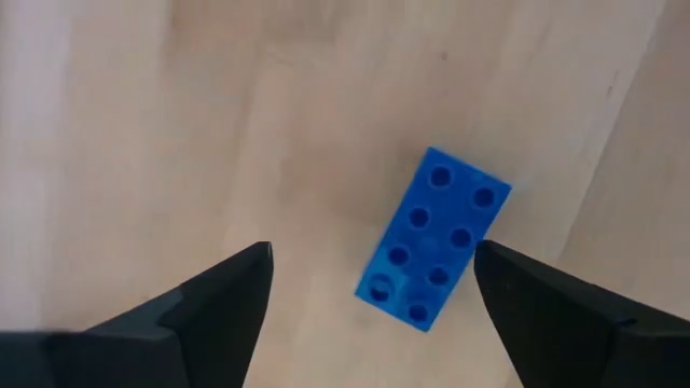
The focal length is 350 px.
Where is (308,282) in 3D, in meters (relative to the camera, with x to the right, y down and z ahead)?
(-0.017, 0.038, 0.154)

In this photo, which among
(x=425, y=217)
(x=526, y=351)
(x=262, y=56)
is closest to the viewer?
(x=526, y=351)

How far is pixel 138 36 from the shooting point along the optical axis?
0.496ft

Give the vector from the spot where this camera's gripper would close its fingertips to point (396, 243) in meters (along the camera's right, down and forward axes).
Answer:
(0.007, -0.003, 0.014)

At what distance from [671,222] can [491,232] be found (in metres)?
0.061

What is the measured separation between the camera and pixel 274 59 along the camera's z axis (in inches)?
5.58

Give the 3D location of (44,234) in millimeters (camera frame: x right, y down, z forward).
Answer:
(-156, 19, 178)

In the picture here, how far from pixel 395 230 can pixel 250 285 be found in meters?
0.056

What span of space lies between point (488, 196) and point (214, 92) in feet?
0.388

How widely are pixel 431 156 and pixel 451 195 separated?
15mm

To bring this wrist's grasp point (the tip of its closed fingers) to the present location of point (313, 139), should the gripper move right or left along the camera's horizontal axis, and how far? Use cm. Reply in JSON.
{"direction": "left", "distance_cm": 2.4}

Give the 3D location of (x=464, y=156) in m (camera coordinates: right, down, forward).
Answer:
(0.045, -0.016, 0.134)

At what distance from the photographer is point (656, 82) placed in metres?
0.118

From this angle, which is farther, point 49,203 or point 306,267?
point 49,203

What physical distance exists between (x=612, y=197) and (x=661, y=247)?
2.5 cm

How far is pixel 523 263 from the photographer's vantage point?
0.087m

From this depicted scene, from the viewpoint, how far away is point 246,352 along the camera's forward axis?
8.6cm

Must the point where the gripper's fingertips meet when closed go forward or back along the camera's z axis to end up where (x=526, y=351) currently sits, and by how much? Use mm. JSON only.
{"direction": "back", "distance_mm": 23}

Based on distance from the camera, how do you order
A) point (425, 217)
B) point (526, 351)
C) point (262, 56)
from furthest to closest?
point (262, 56), point (425, 217), point (526, 351)

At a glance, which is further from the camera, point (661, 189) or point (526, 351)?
point (661, 189)

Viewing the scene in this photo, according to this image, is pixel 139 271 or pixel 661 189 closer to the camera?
pixel 661 189

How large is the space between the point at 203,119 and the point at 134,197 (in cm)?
5.3

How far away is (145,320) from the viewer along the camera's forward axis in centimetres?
6.0

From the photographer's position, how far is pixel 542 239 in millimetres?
133

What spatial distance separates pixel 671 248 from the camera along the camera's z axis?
0.125 metres

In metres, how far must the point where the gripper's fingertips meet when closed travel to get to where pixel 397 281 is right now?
0.021

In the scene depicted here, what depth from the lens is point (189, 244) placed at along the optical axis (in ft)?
0.534
